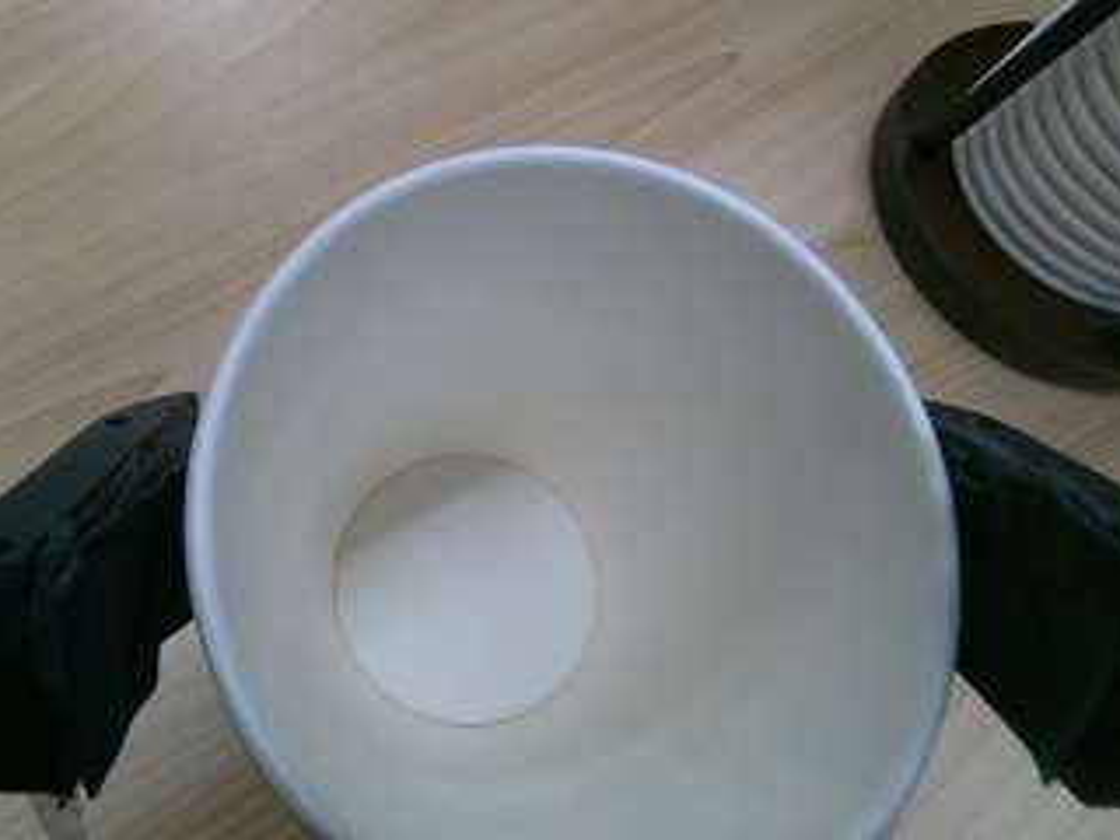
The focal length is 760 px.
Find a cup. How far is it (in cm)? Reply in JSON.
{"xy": [572, 526], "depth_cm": 14.9}
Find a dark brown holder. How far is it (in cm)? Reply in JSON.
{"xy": [1079, 344], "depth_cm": 17.8}
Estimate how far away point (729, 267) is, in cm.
8.2
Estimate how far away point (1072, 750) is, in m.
0.065
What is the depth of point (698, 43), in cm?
21.0
